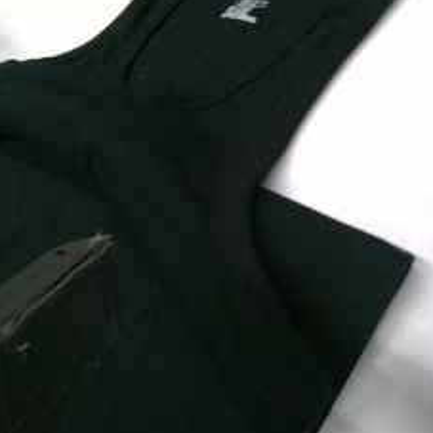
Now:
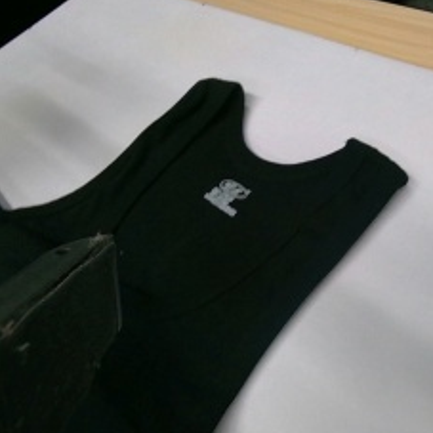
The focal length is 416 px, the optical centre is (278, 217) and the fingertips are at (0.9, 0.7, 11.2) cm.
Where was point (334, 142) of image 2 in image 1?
out of view
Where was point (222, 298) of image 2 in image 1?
[252, 84]
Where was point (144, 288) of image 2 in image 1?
[171, 95]
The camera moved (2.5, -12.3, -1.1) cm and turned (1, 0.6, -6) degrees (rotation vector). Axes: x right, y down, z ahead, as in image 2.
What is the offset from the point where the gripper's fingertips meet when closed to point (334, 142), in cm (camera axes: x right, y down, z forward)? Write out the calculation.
Match in image 1: out of view, so can't triangulate
Estimated depth ≈ 30.3 cm
Right of the camera = (x - centre x) · depth / focal length = (334 - 278) · 30.3 / 416 = 4.1 cm
Down from the camera = (y - centre y) · depth / focal length = (142 - 217) · 30.3 / 416 = -5.5 cm
From the fingertips = (right, down, depth) - fingertips = (4.1, -5.5, 30.3) - (0.9, 0.7, 11.2) = (3.2, -6.2, 19.1) cm
Is that point where the fingertips would close? no
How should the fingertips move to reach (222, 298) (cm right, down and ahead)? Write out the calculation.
Match in image 1: (252, 84)
Lens distortion: small
With the camera's turn undone = (252, 84) rotated by (-1, -0.6, 6) degrees = (261, 90)
Shift in y = 90 - 298 = -208 px
Pixels from centre = 90 - 217 = -127 px
Depth = (focal length · move down - pixels from centre · move ahead) / shift = (416 · (-12.3) - (-127) · (-1.1)) / (-208) = (-5116.8 - 139.7) / (-208) = -5256.5 / (-208) = 25.3 cm
Right of the camera = (x - centre x) · depth / focal length = (222 - 278) · 25.3 / 416 = -3.4 cm
Down from the camera = (y - centre y) · depth / focal length = (298 - 217) · 25.3 / 416 = 4.9 cm
From the fingertips = (right, down, depth) - fingertips = (-3.4, 4.9, 25.3) - (0.9, 0.7, 11.2) = (-4.3, 4.2, 14.1) cm
Is that point where the fingertips would close? no
